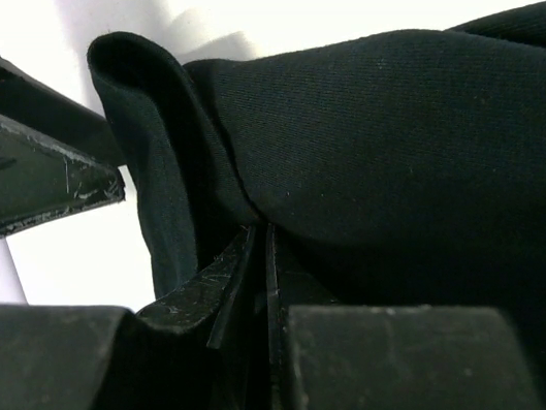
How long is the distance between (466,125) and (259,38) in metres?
0.08

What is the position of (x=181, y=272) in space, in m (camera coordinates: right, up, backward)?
(-0.037, -0.027, -0.163)

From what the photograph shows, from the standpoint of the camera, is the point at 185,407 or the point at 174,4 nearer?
the point at 185,407

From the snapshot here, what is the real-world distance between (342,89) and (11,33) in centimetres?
29.0

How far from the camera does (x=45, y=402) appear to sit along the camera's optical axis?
0.106 ft

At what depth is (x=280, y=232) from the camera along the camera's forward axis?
0.427ft

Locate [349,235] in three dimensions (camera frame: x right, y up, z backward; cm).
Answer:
(2.0, -0.8, -10.9)

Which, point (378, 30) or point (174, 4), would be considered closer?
point (378, 30)

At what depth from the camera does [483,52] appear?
2.95 inches

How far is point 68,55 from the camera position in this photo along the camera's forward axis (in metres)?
0.23

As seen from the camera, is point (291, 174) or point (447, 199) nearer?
point (447, 199)

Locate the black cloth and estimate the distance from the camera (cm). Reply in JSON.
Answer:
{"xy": [403, 117], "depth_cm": 8.7}

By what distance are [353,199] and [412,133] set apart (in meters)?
0.02

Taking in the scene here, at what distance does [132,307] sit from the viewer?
0.27 m

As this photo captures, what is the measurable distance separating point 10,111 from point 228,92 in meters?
0.12

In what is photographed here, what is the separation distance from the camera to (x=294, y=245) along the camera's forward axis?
0.13 meters

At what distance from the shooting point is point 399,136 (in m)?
0.09

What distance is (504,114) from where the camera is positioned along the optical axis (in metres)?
0.07
